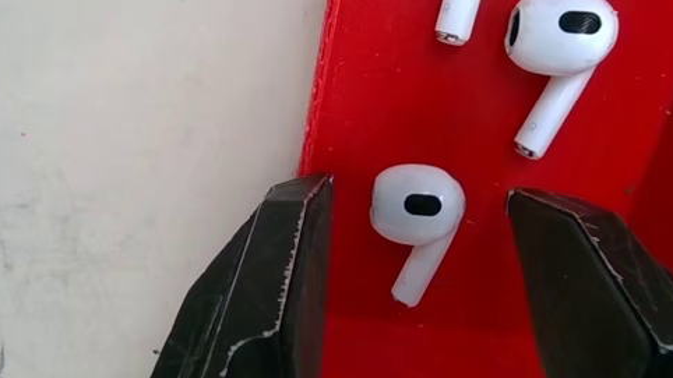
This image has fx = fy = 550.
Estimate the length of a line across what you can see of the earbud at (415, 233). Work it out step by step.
Real size ≈ 1.7 cm
Opposite edges: (370, 213), (447, 248)
Apparent size = √((447 - 370)² + (248 - 213)²) = 85 px
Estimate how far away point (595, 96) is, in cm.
10.5
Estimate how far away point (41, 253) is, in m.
0.11
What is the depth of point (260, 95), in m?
0.10
